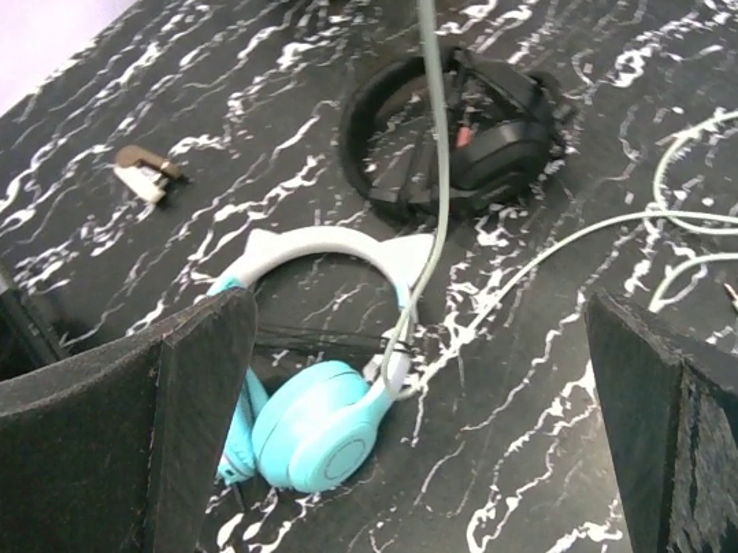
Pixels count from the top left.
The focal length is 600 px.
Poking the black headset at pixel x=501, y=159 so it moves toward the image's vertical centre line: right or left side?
right
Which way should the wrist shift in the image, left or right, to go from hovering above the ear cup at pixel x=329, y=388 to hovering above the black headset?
right
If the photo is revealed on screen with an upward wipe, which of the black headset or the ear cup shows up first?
the ear cup
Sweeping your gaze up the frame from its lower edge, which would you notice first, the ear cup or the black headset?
the ear cup
